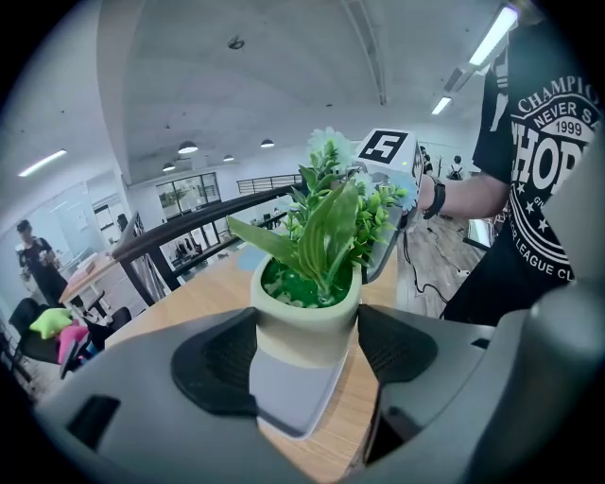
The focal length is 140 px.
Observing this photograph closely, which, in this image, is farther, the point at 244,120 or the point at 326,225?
the point at 244,120

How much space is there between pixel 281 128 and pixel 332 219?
21.591 ft

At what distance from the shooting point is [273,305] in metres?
0.08

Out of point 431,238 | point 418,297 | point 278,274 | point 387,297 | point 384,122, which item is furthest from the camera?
point 384,122

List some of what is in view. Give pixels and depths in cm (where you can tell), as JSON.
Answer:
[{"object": "tray", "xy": [295, 406]}, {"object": "potted flower", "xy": [317, 279], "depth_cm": 9.4}]

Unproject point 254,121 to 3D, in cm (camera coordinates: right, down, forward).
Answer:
(-190.2, -449.6, 439.0)

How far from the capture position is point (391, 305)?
379 mm

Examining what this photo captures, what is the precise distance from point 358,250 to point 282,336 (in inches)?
3.17

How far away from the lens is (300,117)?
4.43 meters

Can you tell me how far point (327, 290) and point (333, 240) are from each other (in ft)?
0.11

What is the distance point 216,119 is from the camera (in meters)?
3.38

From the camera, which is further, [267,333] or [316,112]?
[316,112]

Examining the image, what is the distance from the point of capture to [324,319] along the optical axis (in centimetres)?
7.4

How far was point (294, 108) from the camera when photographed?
13.403 ft

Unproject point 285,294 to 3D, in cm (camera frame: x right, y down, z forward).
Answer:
(-1.3, 3.9, 9.6)

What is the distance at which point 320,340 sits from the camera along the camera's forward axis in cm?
8.0

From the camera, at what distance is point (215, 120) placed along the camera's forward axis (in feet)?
11.18

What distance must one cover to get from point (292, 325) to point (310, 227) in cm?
6.1
